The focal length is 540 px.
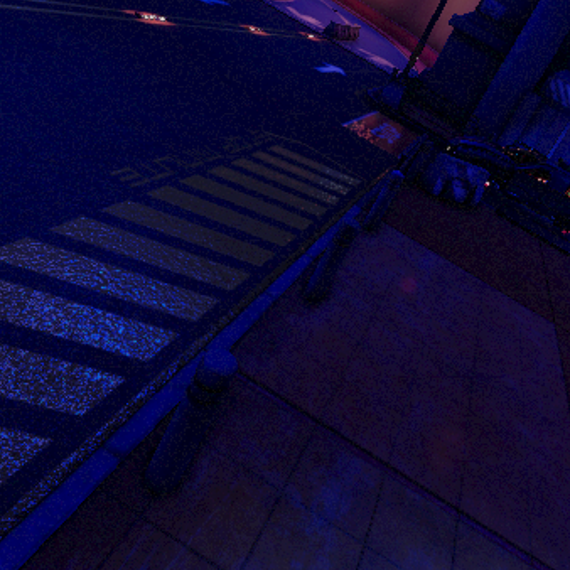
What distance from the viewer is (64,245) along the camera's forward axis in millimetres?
5847

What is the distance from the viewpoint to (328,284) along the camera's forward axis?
20.6ft

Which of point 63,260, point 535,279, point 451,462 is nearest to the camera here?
point 451,462

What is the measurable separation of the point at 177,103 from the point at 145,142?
87.5 inches

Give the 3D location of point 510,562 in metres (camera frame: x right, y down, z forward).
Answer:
(1.86, 2.23, 4.57)

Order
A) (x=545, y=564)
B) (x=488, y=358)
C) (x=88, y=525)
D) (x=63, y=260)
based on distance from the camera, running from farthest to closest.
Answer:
(x=488, y=358)
(x=63, y=260)
(x=545, y=564)
(x=88, y=525)

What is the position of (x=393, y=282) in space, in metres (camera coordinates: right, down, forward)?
(1.56, -0.05, 7.60)

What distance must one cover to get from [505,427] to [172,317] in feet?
12.2

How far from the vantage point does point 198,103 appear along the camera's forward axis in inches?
420

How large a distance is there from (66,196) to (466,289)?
226 inches

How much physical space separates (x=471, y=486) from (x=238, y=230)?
418 cm

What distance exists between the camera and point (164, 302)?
575 centimetres

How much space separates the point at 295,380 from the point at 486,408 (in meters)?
2.35

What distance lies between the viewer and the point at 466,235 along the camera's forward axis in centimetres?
1052

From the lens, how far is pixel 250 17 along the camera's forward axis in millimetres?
21572

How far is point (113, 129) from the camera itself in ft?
27.2

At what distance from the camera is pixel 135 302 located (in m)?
5.59

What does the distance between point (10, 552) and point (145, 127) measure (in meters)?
6.66

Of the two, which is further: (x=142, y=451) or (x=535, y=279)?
(x=535, y=279)

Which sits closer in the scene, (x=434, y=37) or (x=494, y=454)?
(x=494, y=454)

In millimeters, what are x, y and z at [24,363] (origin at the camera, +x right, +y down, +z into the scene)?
(-1879, 525, 4628)

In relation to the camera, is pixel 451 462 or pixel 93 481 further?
pixel 451 462

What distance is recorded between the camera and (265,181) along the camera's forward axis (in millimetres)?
9043
